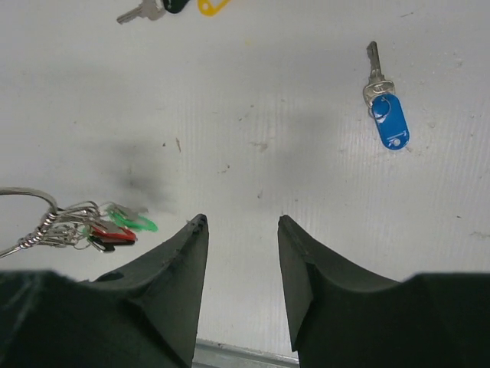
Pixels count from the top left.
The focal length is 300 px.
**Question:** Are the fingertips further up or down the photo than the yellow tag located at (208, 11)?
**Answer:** In the photo, the fingertips appear further down.

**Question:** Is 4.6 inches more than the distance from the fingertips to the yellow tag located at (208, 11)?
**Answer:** No.

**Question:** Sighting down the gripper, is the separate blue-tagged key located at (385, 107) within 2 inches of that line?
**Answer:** No.

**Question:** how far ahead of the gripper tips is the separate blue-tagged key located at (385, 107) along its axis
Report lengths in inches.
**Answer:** Around 5.1 inches to go.

